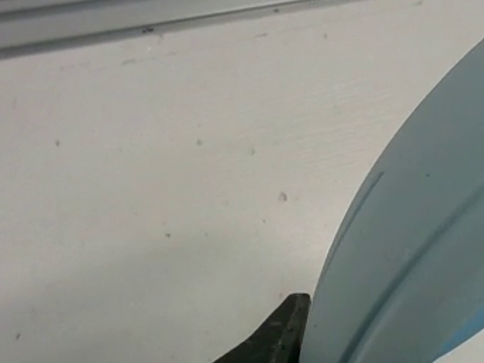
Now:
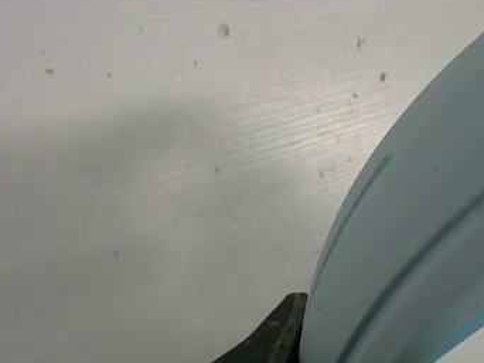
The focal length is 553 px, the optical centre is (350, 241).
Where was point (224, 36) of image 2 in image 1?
[283, 201]
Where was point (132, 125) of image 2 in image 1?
[220, 267]
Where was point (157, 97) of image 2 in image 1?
[237, 246]
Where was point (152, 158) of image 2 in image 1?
[233, 289]
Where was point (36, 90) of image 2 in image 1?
[158, 247]
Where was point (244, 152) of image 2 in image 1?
[299, 281]
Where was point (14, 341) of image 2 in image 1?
out of view
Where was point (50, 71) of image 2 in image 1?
[167, 234]
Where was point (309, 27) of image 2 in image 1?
[344, 189]
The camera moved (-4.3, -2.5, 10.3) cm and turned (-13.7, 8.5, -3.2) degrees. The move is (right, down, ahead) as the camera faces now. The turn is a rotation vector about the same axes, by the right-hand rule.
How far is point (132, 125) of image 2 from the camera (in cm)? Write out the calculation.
In image 1: (220, 267)
Lens distortion: small
Without the rotation = (220, 267) rotated by (13.7, -8.5, 3.2) degrees = (128, 121)
Parallax in x = 128 − 132 = -4 px, too small to triangulate
Estimated depth ≈ 31.0 cm
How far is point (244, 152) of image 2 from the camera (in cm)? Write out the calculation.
In image 1: (299, 281)
Lens distortion: small
Without the rotation = (299, 281) rotated by (13.7, -8.5, 3.2) degrees = (215, 142)
Parallax in x = 215 − 244 = -29 px
Pixels from centre = 215 − 350 = -135 px
Depth = (focal length × move right − pixels from centre × move ahead) / parallax = (553 × (-4.3) − (-135) × 10.3) / (-29) = (-2377.9 − (-1390.5)) / (-29) = -987.4 / (-29) = 34.0 cm
